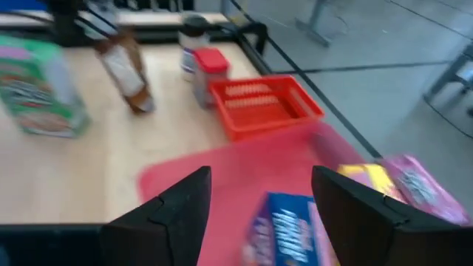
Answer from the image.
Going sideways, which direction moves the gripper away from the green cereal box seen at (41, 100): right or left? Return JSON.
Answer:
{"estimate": "right"}
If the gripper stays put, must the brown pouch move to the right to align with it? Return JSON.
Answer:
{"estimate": true}
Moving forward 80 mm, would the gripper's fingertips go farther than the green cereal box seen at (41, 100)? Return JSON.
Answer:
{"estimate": false}
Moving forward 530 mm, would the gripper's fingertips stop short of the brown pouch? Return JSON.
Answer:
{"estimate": false}
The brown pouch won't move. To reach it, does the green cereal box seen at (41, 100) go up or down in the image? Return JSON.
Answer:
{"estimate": "up"}
